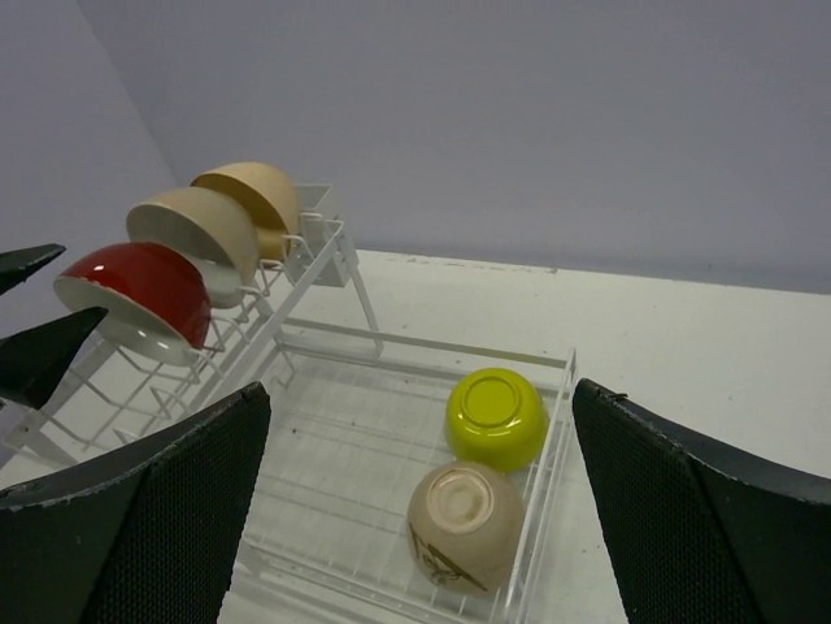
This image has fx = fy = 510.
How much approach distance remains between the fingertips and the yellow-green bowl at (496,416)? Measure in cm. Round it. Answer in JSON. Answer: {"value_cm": 17}
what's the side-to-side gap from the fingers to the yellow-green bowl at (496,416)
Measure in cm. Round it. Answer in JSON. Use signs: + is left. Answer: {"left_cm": -7}
